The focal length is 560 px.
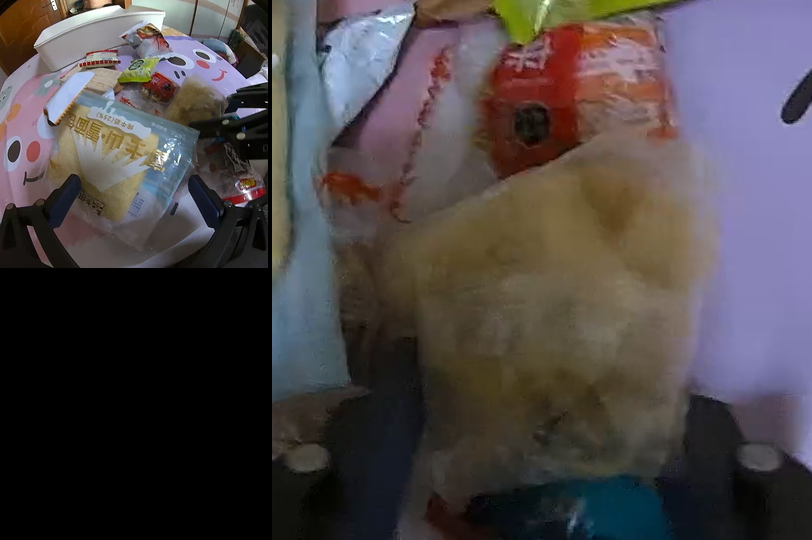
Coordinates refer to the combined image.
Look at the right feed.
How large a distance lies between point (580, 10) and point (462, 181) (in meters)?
0.057

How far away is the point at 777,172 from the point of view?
0.136 metres

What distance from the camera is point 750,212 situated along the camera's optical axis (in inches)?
5.32

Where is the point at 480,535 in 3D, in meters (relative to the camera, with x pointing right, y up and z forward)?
(-0.013, -0.060, 0.115)

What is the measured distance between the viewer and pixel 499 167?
5.26 inches

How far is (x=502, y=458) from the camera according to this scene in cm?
10.0

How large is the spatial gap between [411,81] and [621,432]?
0.132 m

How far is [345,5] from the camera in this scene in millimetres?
192

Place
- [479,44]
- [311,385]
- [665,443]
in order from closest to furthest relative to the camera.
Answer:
1. [665,443]
2. [311,385]
3. [479,44]

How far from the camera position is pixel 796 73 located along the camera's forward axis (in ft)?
0.462

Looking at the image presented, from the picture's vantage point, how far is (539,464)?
9.9cm

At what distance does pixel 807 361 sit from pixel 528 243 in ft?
0.245

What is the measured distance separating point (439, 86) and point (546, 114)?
5.8 cm

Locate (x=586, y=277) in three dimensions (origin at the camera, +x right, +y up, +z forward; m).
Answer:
(0.008, -0.001, 0.098)

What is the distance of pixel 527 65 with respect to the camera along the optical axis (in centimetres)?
12.6

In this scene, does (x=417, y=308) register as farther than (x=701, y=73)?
No

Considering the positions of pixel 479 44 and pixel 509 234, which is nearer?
pixel 509 234
